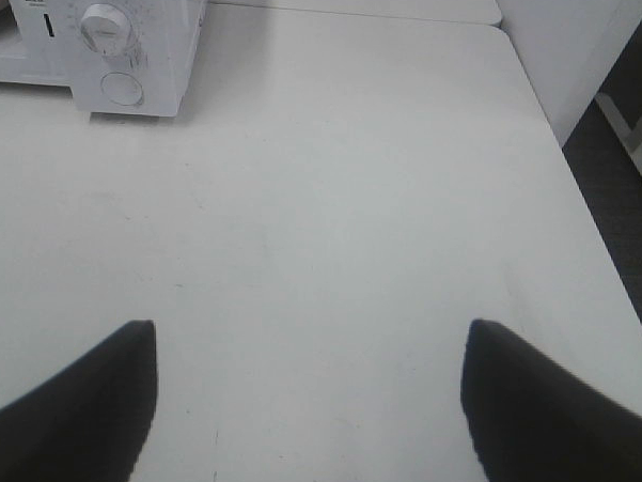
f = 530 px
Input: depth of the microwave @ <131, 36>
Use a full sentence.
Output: The microwave @ <131, 36> lies at roughly 433 mm from the camera.
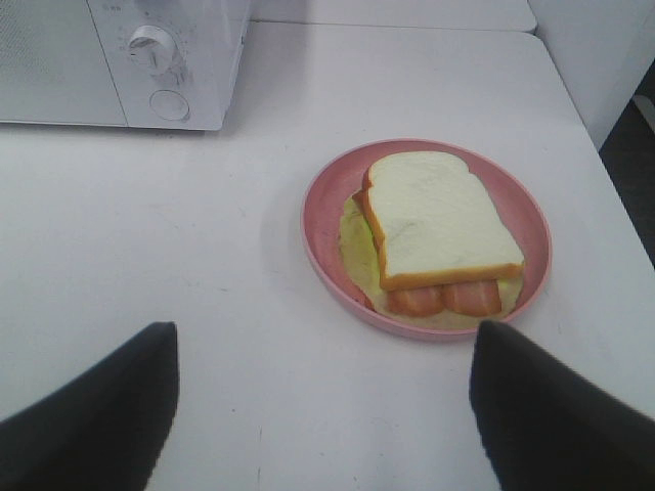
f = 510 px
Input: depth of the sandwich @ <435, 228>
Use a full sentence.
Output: The sandwich @ <435, 228> lies at roughly 395 mm from the camera.
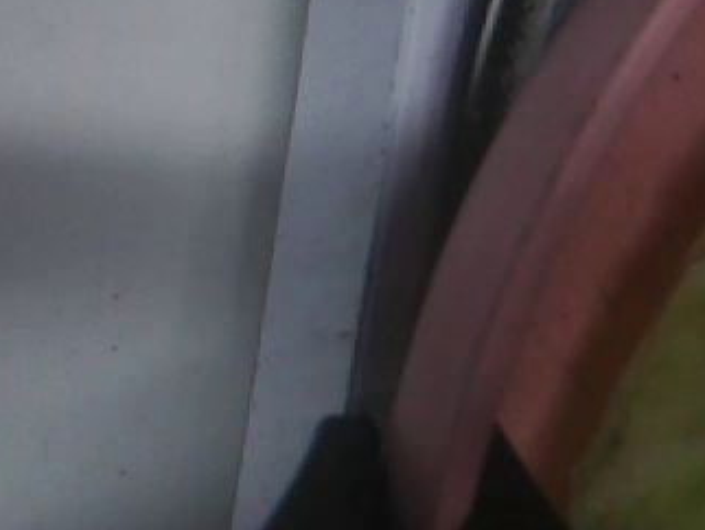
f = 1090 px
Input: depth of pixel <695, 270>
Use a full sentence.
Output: Pixel <695, 270> lies at roughly 118 mm from the camera.
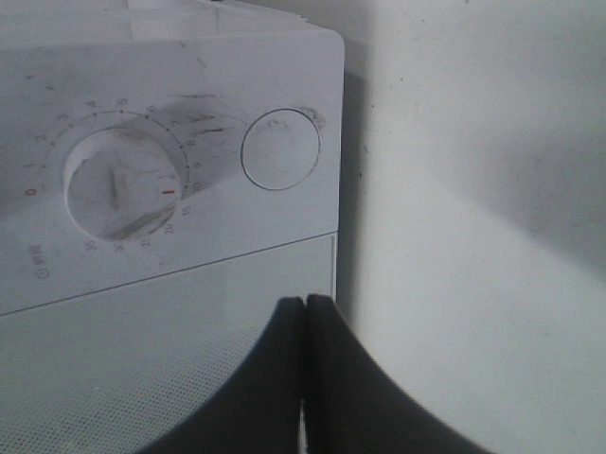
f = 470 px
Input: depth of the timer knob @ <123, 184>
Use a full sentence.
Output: The timer knob @ <123, 184> lies at roughly 158 mm from the camera.
